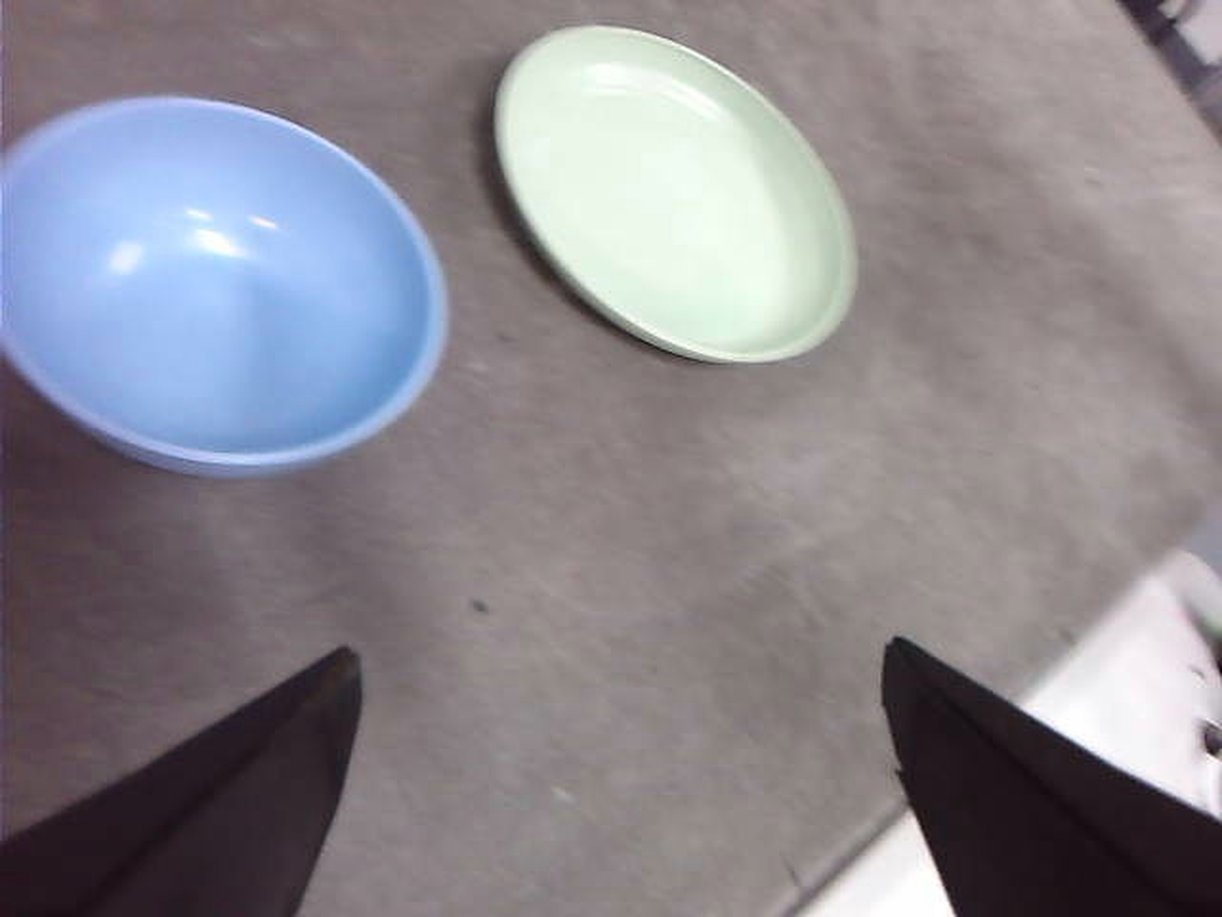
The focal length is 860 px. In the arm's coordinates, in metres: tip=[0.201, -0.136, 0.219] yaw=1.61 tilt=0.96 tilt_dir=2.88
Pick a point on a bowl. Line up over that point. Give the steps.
Bowl: at (207, 277)
Going straight down, the gripper lands at: (390, 847)
Offset right in the image ≈ -0.097 m
Offset up in the image ≈ 0.187 m
Image right, in the arm's axes = (cos(yaw), sin(yaw)) = (cos(1.61), sin(1.61)) = (-0.039, 0.999)
Image up, in the arm's axes = (-sin(yaw), cos(yaw)) = (-0.999, -0.039)
Move = offset right × image right + offset up × image up = -0.097 × (-0.039, 0.999) + 0.187 × (-0.999, -0.039) = (-0.183, -0.104) m
New position = tip + move = (0.201, -0.136) + (-0.183, -0.104) = (0.018, -0.240) m
Length of the move = √((-0.183)² + (-0.104)²) = 0.210 m
Already lined up (within 0.02 m)? 0.210 ≥ 0.02, so no
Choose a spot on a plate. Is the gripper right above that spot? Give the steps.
Plate: at (673, 186)
Going straight down, the gripper lands at: (390, 847)
Offset right in the image ≈ 0.102 m
Offset up in the image ≈ 0.326 m
Image right, in the arm's axes = (cos(yaw), sin(yaw)) = (cos(1.61), sin(1.61)) = (-0.039, 0.999)
Image up, in the arm's axes = (-sin(yaw), cos(yaw)) = (-0.999, -0.039)
Move = offset right × image right + offset up × image up = 0.102 × (-0.039, 0.999) + 0.326 × (-0.999, -0.039) = (-0.330, 0.089) m
New position = tip + move = (0.201, -0.136) + (-0.330, 0.089) = (-0.129, -0.047) m
Length of the move = √((-0.330)² + 0.089²) = 0.342 m
Lined up (within 0.02 m)? 0.342 ≥ 0.02, so no
